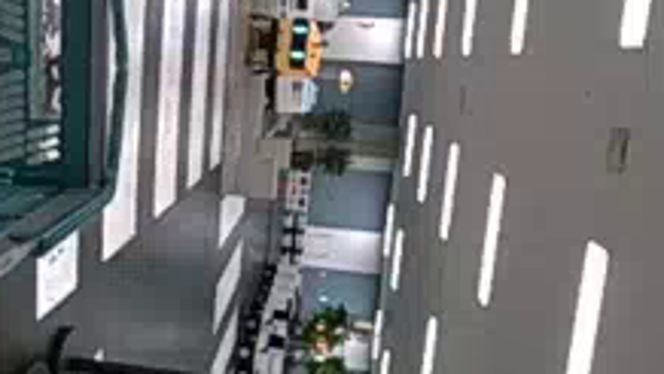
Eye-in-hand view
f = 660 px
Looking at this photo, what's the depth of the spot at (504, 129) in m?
6.53 m
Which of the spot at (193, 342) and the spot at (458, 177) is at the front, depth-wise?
the spot at (193, 342)
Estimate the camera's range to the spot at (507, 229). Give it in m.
6.17 m
